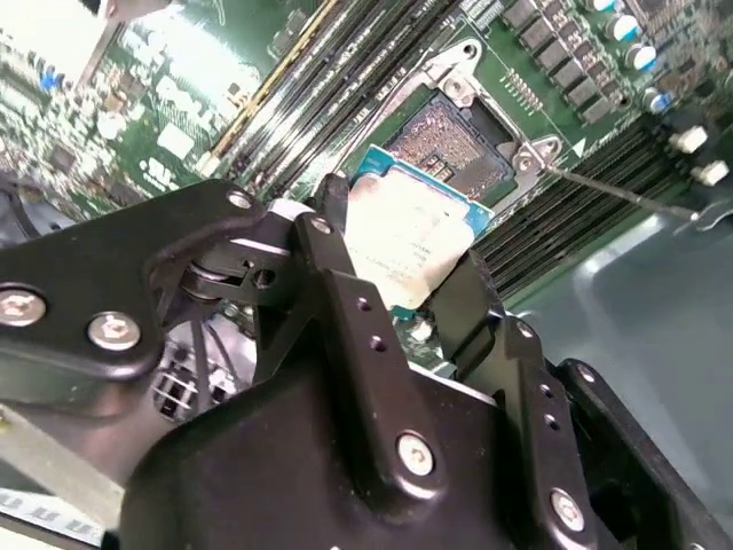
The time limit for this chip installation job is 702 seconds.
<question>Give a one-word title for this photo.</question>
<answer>Motherboard</answer>
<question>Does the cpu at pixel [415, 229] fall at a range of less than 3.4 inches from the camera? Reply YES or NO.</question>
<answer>NO</answer>
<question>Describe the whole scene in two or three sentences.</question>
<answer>A black mechanical gripper holds a flat processor chip with a metal top over a green circuit board. Beside the chip is an open socket with a metal frame, and rows of long dark slots run on either side of it. Small electronic components cover much of the rest of the board.</answer>
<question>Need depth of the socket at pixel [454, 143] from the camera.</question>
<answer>Approximately 7.8 inches.</answer>
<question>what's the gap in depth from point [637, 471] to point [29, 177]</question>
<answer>That's about 4.9 inches.</answer>
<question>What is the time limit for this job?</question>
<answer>The time limit is 702 seconds.</answer>
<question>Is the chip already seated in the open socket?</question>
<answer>No, the gripper is still holding the chip outside the socket.</answer>
